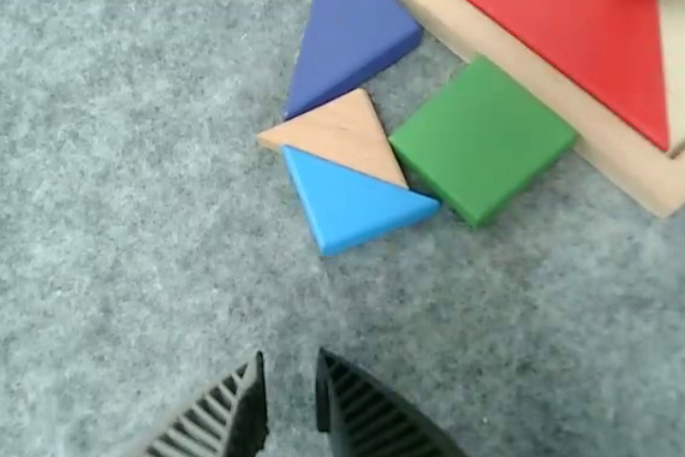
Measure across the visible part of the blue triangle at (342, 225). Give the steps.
Physical size ≈ 2.4 cm
Edge pixels: (332, 254), (362, 173)
Apparent size = √((362 − 332)² + (254 − 173)²) = 86 px
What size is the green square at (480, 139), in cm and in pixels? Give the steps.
Physical size ≈ 3.5 cm
Edge pixels: (431, 186), (530, 94)
Apparent size = √((530 − 431)² + (186 − 94)²) = 135 px
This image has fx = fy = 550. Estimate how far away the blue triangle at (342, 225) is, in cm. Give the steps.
Depth = focal length × physical size / apparent size = 550 × 2.4 / 86 = 15.3 cm
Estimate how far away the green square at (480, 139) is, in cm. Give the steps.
Depth = focal length × physical size / apparent size = 550 × 3.5 / 135 = 14.3 cm
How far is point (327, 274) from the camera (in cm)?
15.4
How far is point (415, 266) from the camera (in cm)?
15.0
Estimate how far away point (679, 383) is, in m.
0.134
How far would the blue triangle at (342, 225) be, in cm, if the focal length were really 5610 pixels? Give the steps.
Depth = focal length × physical size / apparent size = 5610 × 2.4 / 86 = 156.6 cm
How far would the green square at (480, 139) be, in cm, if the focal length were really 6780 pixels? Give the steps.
Depth = focal length × physical size / apparent size = 6780 × 3.5 / 135 = 175.8 cm
